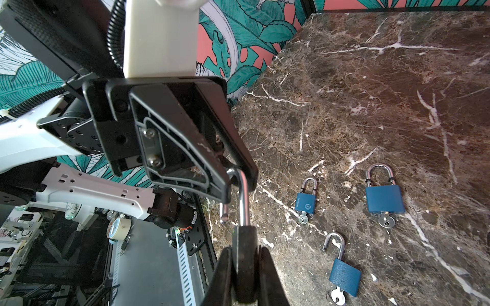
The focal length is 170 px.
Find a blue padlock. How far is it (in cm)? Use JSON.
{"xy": [305, 199], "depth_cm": 34.5}
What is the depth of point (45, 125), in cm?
19.0
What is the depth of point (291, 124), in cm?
46.6
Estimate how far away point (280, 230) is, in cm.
36.4
